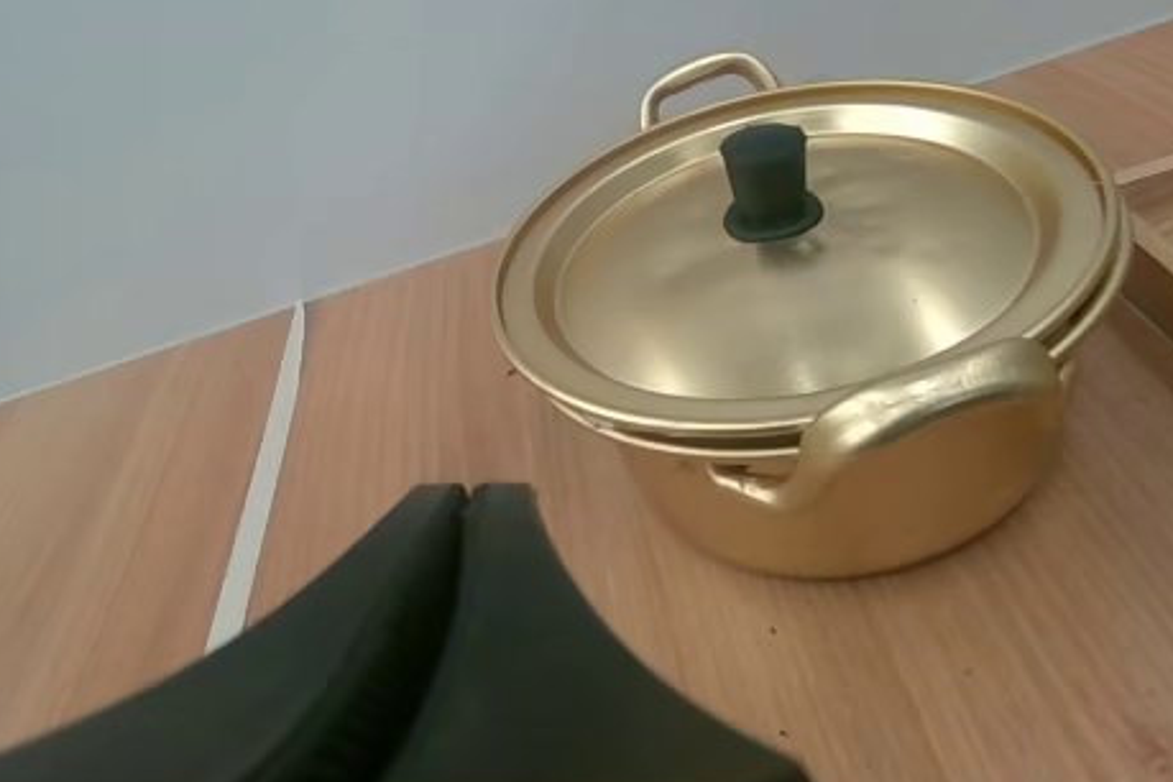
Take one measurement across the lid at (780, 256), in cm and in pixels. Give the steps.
Physical span ≈ 16.7 cm
Opposite edges: (513, 357), (1082, 143)
Span in pixels = sqrt((1082 - 513)^2 + (357 - 143)^2) = 608 px
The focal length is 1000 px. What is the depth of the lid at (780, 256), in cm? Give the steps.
Depth = focal length * physical span / span in pixels = 1000 * 16.7 / 608 = 27.5 cm
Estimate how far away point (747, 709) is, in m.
0.247
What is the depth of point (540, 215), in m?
0.326
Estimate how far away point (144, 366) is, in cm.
50.9
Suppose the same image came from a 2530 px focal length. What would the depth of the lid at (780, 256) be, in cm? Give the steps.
Depth = focal length * physical span / span in pixels = 2530 * 16.7 / 608 = 69.5 cm
